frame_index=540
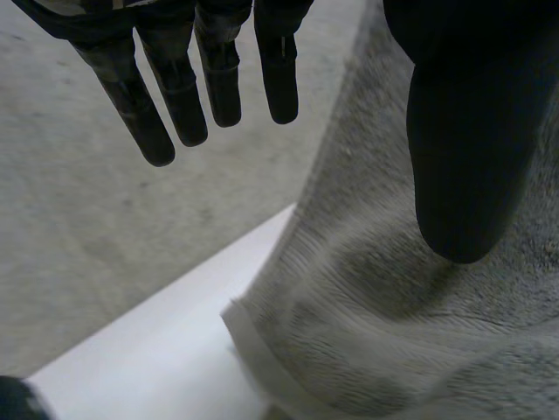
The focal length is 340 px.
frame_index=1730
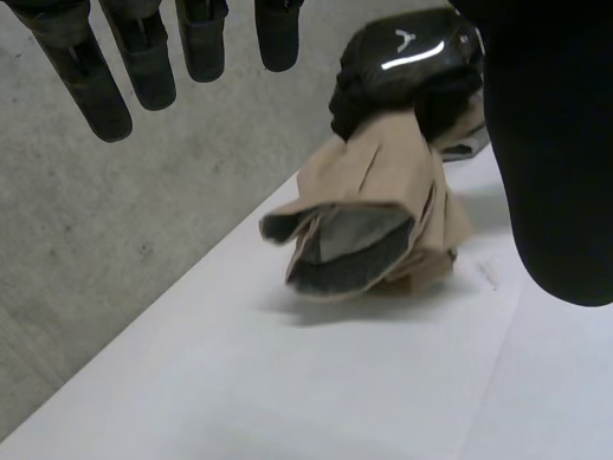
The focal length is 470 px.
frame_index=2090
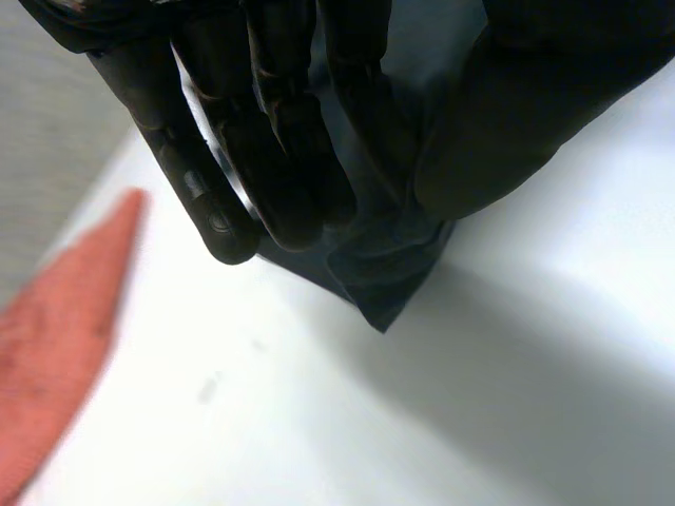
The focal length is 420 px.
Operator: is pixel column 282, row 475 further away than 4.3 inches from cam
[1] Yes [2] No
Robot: [1] Yes
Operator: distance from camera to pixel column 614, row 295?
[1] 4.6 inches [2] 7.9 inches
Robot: [2] 7.9 inches
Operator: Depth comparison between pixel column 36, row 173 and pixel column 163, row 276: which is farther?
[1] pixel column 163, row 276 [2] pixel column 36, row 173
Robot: [2] pixel column 36, row 173
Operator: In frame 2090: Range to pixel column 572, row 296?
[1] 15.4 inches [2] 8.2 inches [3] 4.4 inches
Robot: [2] 8.2 inches
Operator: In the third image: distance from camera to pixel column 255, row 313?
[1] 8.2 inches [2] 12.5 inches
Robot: [2] 12.5 inches
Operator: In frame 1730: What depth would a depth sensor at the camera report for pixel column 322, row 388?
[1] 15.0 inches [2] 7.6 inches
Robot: [1] 15.0 inches
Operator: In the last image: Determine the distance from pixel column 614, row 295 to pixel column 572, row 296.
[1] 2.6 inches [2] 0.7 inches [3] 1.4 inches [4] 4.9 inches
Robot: [2] 0.7 inches
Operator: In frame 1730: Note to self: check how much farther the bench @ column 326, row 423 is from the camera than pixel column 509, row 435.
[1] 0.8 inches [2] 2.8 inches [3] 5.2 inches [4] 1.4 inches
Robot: [2] 2.8 inches
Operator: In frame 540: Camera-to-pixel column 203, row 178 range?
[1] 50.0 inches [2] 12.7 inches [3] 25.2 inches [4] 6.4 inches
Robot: [3] 25.2 inches
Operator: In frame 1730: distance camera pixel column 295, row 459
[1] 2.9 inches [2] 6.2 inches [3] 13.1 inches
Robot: [3] 13.1 inches
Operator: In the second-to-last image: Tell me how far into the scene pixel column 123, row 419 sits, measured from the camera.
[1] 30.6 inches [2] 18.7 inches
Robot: [2] 18.7 inches
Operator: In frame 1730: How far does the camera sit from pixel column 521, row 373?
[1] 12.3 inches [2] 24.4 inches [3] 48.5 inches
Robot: [1] 12.3 inches
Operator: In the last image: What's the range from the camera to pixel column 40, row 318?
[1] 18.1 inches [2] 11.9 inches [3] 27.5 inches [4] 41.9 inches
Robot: [1] 18.1 inches
